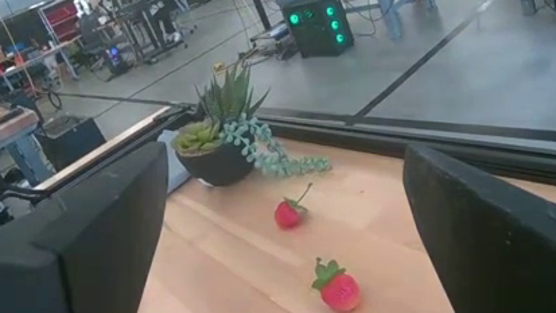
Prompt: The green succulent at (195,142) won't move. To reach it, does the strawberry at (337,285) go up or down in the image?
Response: Up.

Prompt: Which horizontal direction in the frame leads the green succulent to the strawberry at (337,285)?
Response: Right.

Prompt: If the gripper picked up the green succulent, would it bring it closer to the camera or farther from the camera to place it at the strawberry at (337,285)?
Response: Closer.

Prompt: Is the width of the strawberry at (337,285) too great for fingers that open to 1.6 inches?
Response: No.

